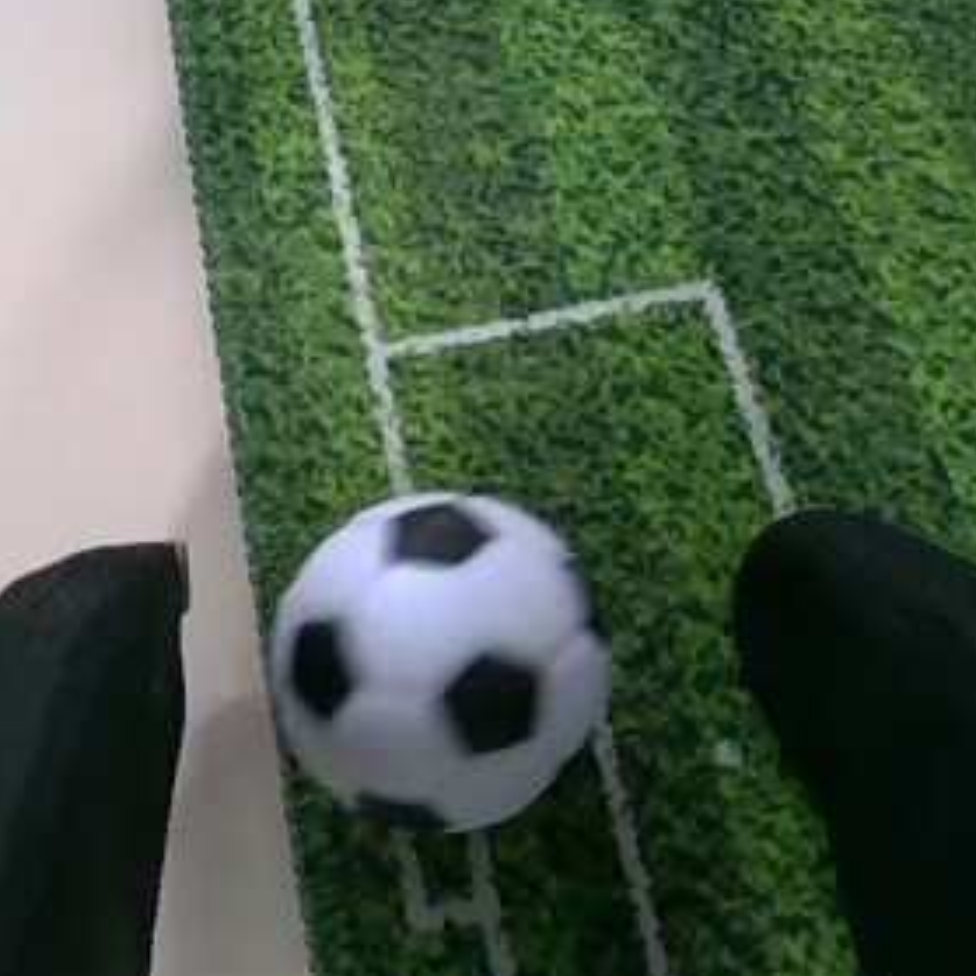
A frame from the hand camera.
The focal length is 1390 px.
To fit around the soccer ball, the fingers should spread 0.9 in.
